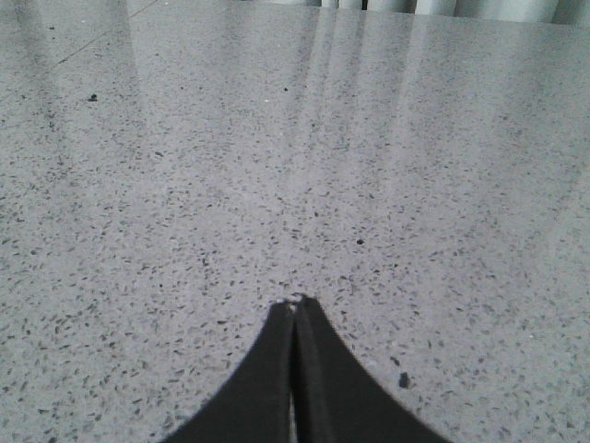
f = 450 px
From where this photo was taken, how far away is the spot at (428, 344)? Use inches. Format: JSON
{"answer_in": 6.4}

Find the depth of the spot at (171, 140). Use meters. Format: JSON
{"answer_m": 0.272}

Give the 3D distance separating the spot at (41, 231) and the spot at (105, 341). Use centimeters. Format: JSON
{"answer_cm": 7.4}

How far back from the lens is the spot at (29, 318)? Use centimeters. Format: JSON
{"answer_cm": 16.5}

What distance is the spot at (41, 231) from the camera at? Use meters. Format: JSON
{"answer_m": 0.203}

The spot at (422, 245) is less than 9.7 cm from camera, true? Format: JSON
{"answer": false}

